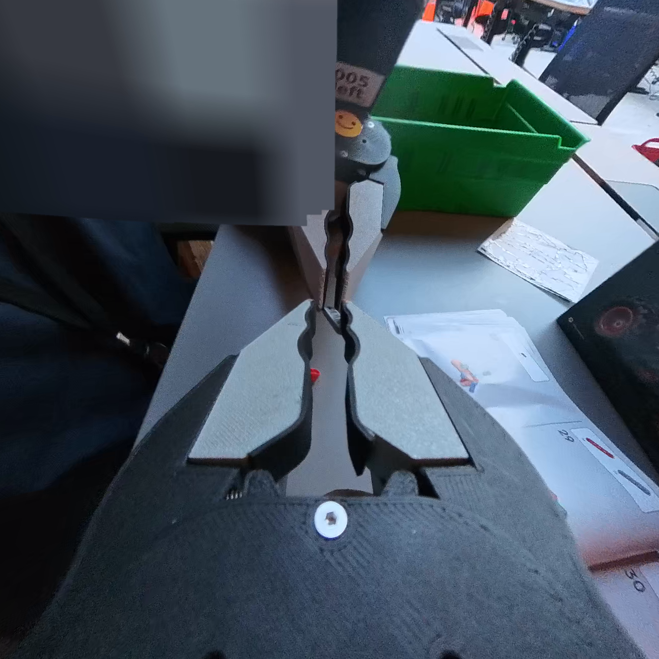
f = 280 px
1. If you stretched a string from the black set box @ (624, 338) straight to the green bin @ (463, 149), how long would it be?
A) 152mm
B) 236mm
B
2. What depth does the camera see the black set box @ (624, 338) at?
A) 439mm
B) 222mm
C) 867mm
B
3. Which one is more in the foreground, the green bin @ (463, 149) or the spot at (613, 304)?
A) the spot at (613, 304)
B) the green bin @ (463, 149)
A
